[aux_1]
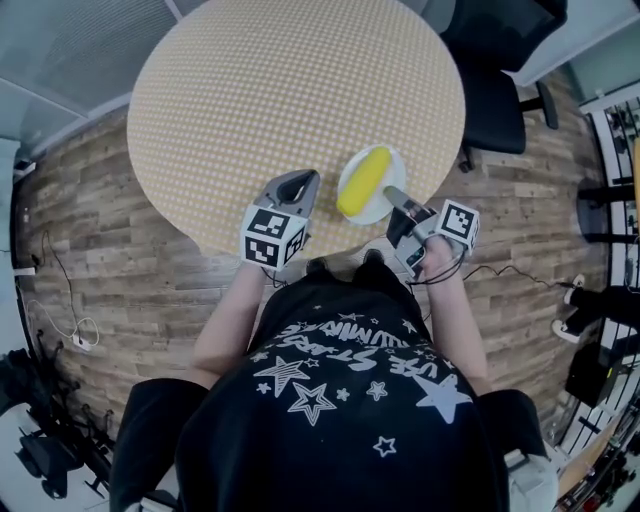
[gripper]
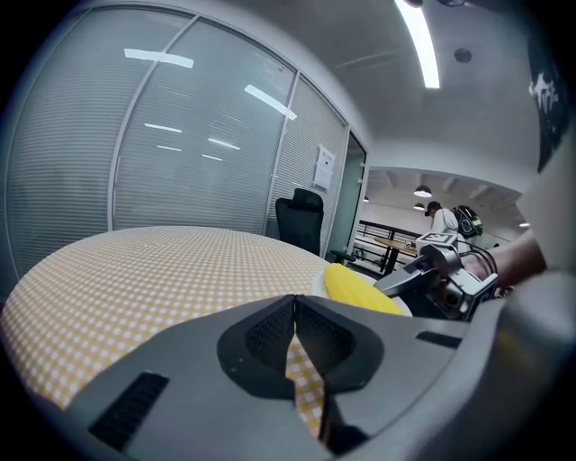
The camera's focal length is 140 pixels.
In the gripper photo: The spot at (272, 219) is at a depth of 1.190 metres.
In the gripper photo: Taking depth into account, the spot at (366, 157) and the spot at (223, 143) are 2.607 metres apart.
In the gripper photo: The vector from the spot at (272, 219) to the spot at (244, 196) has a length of 0.326 metres.
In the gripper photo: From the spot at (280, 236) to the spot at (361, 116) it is 2.564 metres.
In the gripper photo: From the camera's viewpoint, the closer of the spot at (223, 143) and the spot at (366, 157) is the spot at (223, 143).
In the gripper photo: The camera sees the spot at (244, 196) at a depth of 0.967 metres.
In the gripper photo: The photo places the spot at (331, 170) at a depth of 1.574 metres.
